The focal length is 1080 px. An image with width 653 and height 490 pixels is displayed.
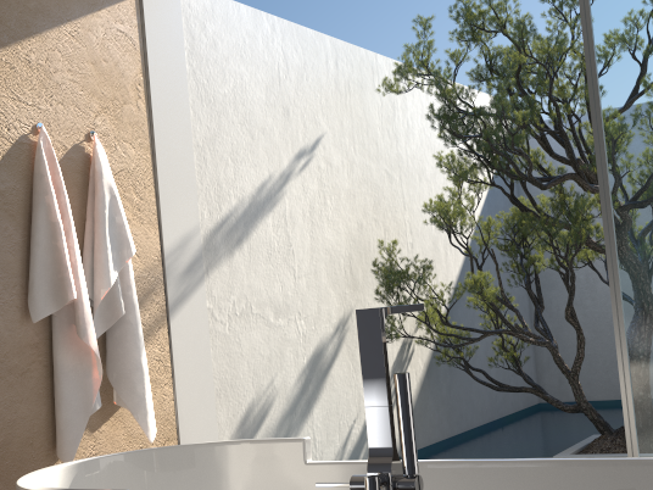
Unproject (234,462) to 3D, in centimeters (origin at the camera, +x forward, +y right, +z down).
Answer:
(334, -29, 68)

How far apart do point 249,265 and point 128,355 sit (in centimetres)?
141

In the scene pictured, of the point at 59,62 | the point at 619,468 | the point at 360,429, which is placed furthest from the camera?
the point at 360,429

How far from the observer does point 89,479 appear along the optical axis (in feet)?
10.5

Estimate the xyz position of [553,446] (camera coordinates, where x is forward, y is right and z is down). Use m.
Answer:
(7.93, 1.66, 1.48)

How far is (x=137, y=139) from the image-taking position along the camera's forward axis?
5.51 metres

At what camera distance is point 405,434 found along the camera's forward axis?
2.10 metres

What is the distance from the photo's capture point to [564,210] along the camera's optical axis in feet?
23.2

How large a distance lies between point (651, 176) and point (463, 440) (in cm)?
469

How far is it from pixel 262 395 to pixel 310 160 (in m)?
1.68

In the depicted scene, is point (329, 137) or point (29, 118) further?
point (329, 137)

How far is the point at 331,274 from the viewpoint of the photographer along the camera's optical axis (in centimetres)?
718

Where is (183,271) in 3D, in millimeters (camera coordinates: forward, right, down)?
(5718, -764, 140)

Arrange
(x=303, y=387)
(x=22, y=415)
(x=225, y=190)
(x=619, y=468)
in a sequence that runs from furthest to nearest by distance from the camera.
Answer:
(x=303, y=387), (x=225, y=190), (x=22, y=415), (x=619, y=468)

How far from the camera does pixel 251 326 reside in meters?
6.25

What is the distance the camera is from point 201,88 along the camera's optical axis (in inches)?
239

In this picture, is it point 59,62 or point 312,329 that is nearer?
point 59,62

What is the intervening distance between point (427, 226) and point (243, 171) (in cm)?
267

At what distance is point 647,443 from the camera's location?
4410mm

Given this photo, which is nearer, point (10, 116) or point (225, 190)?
point (10, 116)

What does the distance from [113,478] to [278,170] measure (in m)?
3.67

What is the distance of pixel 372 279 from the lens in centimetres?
770

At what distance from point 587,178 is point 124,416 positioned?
11.9 ft
